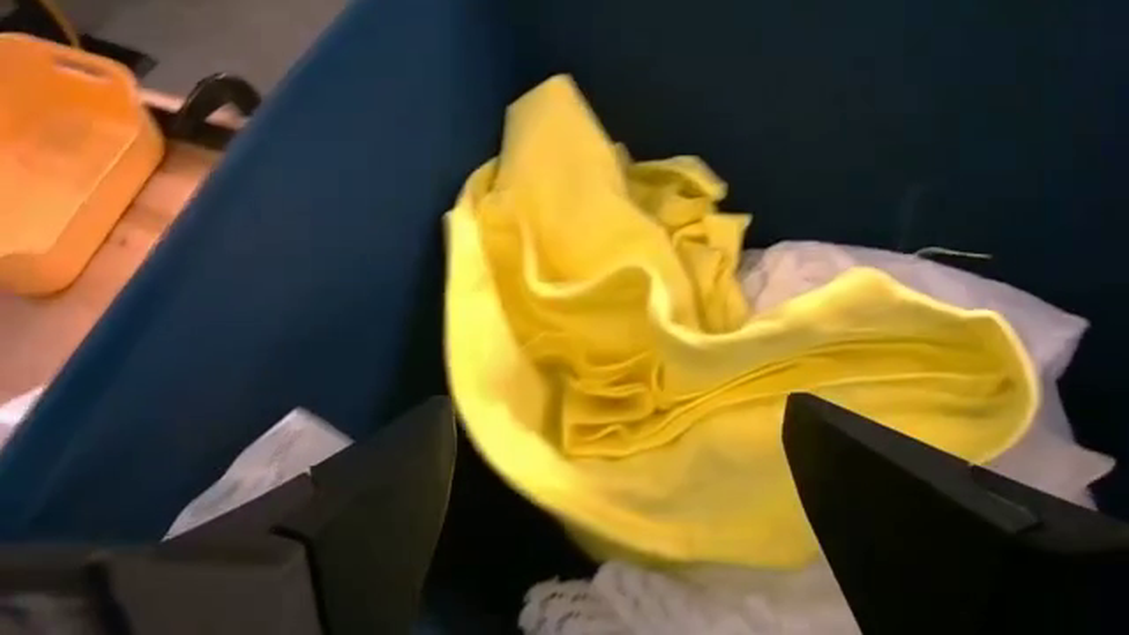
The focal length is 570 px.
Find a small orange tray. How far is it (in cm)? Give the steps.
Pixel: (80, 134)
Edges: (82, 52), (82, 268)
Apparent size = 268 − 52 = 216 px
Actual size ≈ 19.1 cm
Depth = focal length × actual size ÷ apparent size = 570 × 19.1 ÷ 216 = 50.4 cm
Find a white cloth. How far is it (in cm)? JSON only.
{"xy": [708, 598], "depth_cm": 22.7}
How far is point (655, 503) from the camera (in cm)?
21.7
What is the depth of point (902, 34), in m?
0.212
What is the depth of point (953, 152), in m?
0.236
